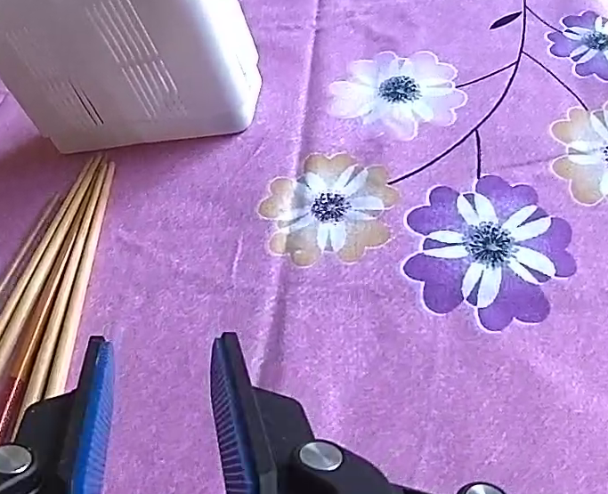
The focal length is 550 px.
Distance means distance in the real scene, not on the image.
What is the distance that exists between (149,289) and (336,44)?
18.7 cm

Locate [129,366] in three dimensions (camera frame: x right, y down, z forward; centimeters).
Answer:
(-7.0, 5.0, 21.5)

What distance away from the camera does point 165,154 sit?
29.4 centimetres

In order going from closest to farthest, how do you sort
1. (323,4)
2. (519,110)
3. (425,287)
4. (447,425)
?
(447,425)
(425,287)
(519,110)
(323,4)

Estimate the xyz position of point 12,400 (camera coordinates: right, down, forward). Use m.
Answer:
(-0.125, 0.071, 0.211)

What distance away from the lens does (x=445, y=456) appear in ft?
0.56

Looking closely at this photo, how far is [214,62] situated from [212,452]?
0.576 feet

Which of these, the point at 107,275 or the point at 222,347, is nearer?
the point at 222,347

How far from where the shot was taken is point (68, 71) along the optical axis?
25.8 cm

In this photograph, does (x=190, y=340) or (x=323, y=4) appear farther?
(x=323, y=4)

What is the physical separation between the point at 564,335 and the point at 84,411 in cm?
16.6

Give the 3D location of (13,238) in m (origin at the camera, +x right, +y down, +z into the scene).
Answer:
(-0.164, -0.004, 0.281)

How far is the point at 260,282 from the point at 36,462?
15.7cm

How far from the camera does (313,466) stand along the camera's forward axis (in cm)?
8.0

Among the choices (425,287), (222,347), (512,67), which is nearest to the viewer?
(222,347)

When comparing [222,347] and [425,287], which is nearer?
[222,347]

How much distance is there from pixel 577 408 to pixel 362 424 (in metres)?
0.08

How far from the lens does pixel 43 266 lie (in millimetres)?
256

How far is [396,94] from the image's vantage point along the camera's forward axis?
280 millimetres

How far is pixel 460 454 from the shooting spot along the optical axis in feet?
0.55

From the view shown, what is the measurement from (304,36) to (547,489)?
288 mm

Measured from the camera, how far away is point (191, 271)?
0.24 metres

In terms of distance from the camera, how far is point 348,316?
210 mm
